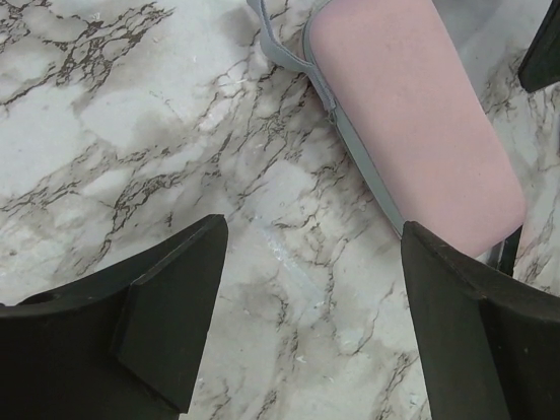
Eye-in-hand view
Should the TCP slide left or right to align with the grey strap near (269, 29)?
Left
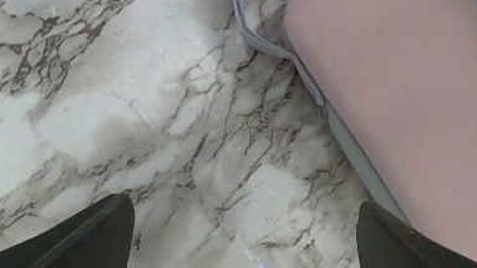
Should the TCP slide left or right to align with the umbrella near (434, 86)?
Right
